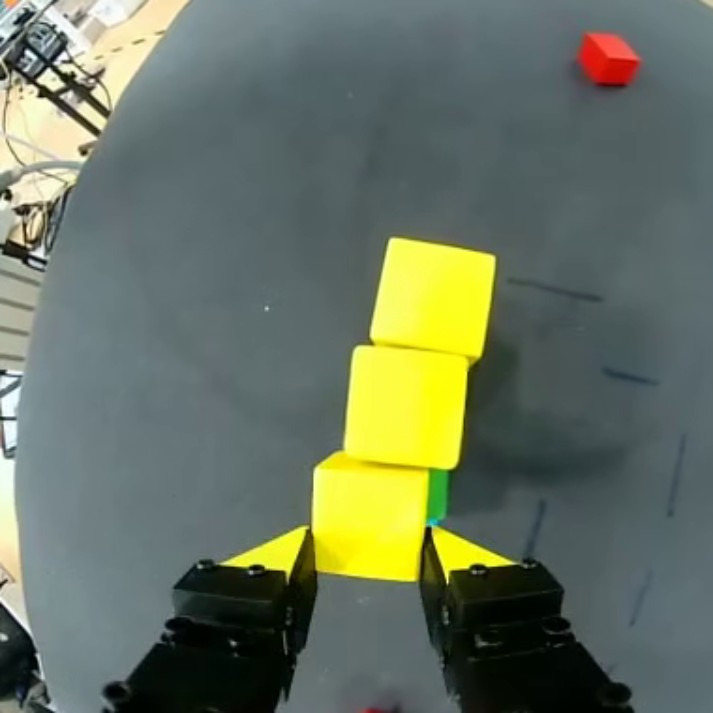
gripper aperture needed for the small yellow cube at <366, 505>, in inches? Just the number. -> 1.1
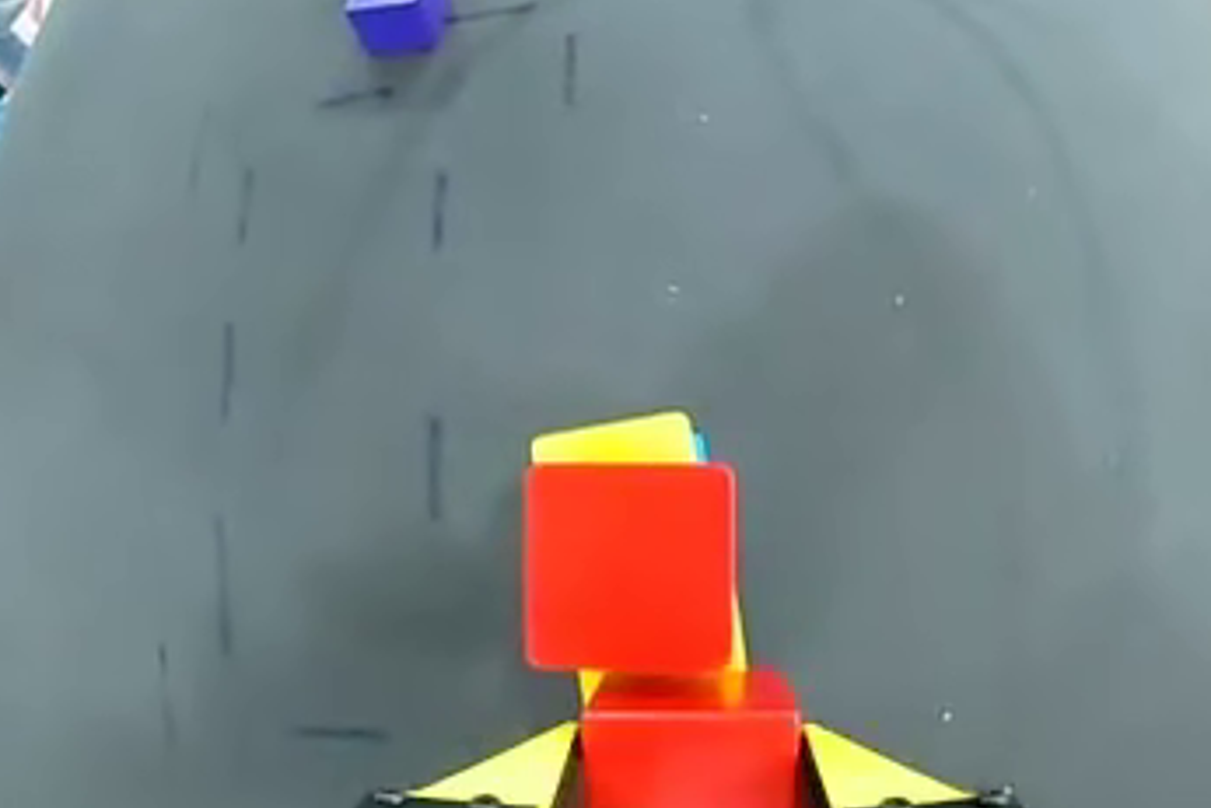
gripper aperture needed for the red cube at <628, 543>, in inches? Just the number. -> 1.2
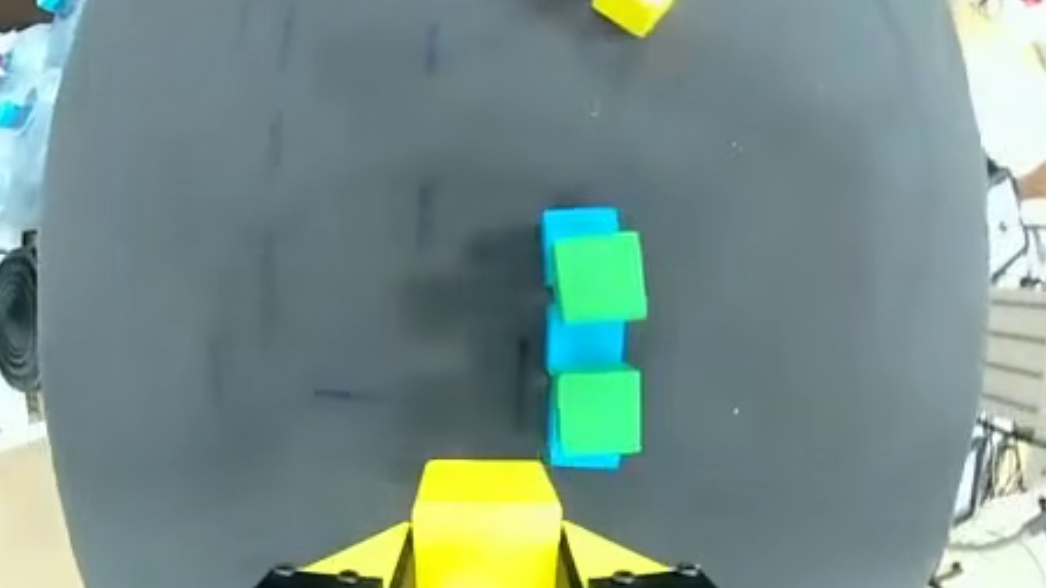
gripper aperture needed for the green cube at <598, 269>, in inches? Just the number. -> 1.2
